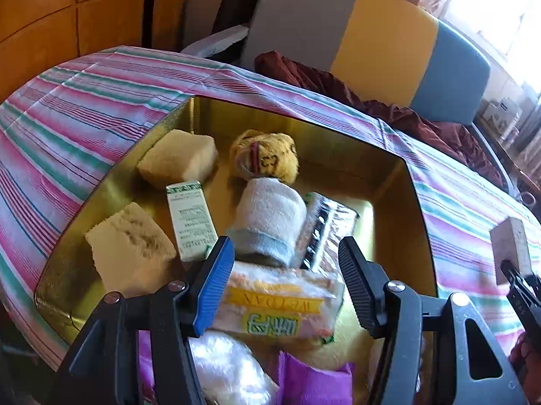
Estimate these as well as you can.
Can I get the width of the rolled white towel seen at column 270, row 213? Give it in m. It's about 0.047 m across.
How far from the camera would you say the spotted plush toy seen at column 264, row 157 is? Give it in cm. Roughly 19.3 cm from the viewpoint.
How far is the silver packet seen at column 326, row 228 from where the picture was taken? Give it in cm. Depth: 18.7 cm.
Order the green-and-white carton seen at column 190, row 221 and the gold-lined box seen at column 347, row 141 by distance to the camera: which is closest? The green-and-white carton, I think.
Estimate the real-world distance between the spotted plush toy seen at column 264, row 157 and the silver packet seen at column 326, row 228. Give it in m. 0.079 m
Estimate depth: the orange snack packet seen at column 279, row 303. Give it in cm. Somewhere near 12.1 cm.
